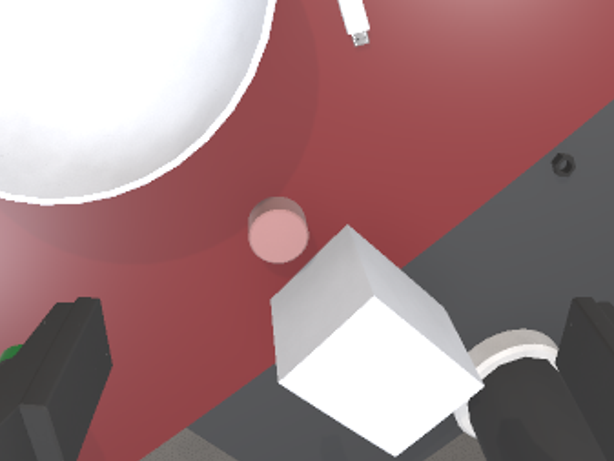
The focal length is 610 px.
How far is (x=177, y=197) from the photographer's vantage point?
1.095 feet

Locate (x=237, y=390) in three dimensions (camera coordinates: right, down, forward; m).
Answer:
(-0.047, 0.108, 0.397)

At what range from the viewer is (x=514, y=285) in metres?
0.383

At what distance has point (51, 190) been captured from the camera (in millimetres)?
265

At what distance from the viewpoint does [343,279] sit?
31.2 centimetres

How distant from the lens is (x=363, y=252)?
1.075 ft

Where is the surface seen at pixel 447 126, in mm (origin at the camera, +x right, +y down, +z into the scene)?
(79, -59, 332)

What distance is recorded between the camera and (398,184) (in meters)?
0.344

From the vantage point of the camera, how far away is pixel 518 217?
1.187 feet

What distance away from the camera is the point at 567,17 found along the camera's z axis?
309 millimetres
